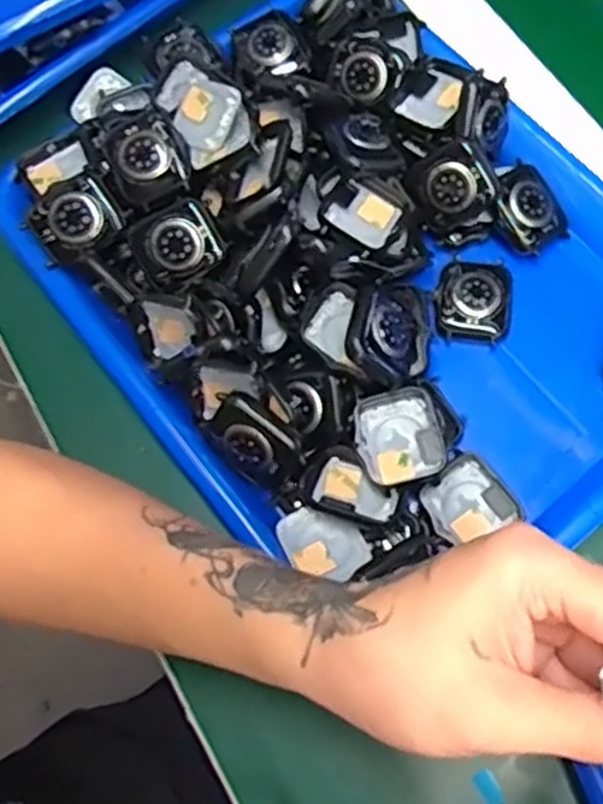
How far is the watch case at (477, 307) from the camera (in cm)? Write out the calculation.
Opposite edges: (472, 262), (472, 341)
True size ≈ 4.0 cm
Size in the image = 341 − 262 = 79 px
Focal length ≈ 780 px
Depth = focal length × true size ÷ size in the image = 780 × 4.0 ÷ 79 = 39.5 cm
